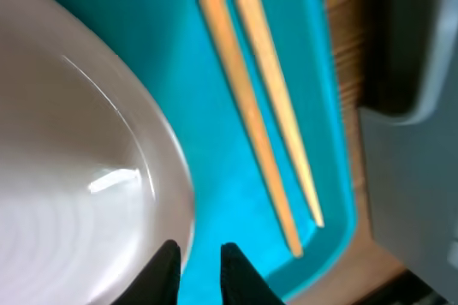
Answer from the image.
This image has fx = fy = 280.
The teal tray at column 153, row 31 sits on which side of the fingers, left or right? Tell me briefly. Measured against the claw, the teal tray at column 153, row 31 lies left.
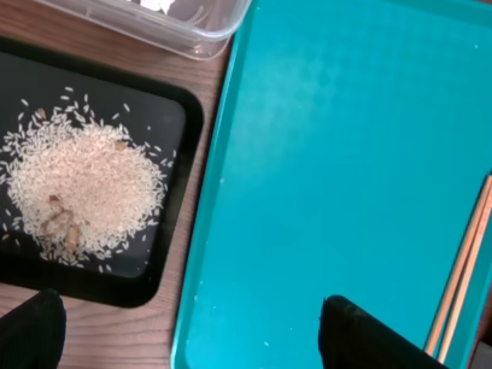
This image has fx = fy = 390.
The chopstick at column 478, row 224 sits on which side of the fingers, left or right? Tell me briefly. Measured against the claw, the chopstick at column 478, row 224 lies right.
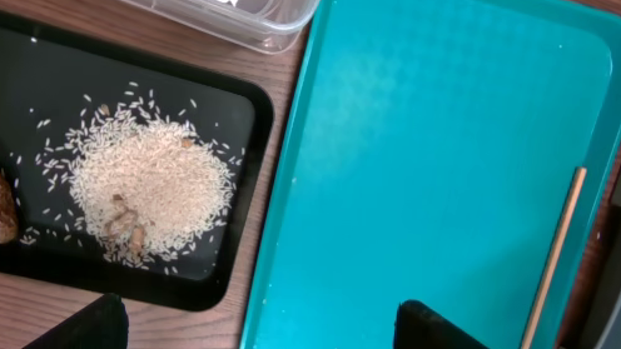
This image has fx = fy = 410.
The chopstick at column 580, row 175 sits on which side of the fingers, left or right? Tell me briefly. Measured against the claw, the chopstick at column 580, row 175 lies right.
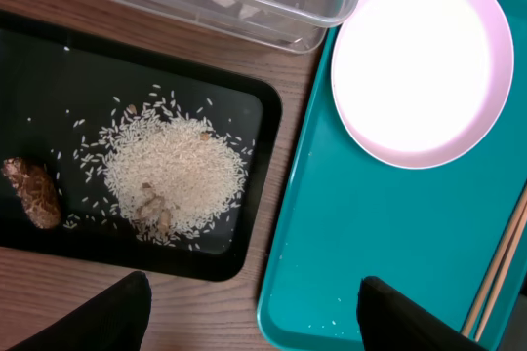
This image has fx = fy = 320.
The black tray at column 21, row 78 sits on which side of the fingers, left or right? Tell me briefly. Measured against the claw, the black tray at column 21, row 78 lies left.
